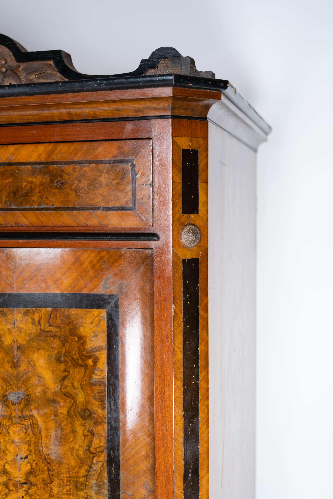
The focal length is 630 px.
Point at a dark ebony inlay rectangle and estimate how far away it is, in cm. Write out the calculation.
Position in the image: (189, 181)
Opposite edges: (189, 149), (190, 213)
Span in pixels = √((190 − 189)² + (213 − 149)²) = 64 px
Actual span ≈ 10.5 cm
Depth = focal length × actual span ÷ span in pixels = 630 × 10.5 ÷ 64 = 103.4 cm
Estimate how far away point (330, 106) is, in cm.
149.3
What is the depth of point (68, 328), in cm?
107.9
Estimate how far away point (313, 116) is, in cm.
151.5
